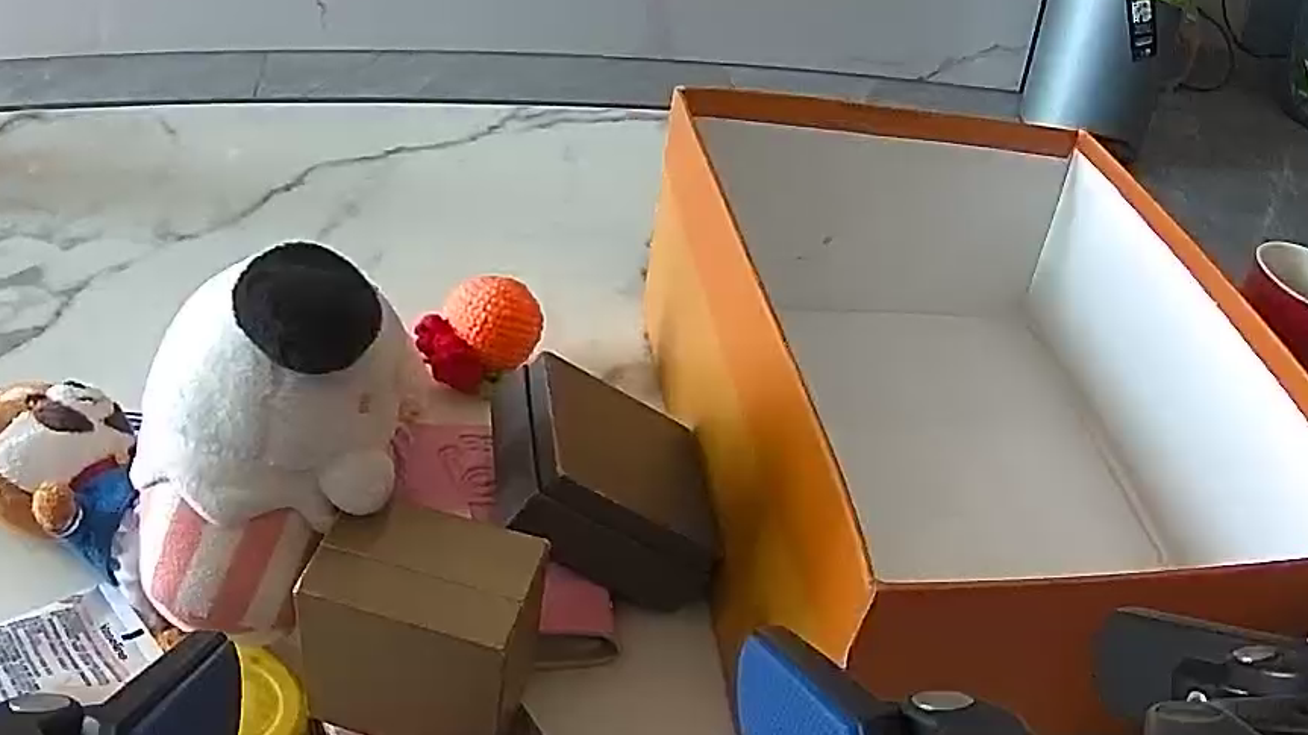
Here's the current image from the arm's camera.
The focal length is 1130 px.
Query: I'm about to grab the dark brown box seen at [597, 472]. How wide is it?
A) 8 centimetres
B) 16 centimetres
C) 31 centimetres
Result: A
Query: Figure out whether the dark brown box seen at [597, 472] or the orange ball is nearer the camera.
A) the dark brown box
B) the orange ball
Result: A
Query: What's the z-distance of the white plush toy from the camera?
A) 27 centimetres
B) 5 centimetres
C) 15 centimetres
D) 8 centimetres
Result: A
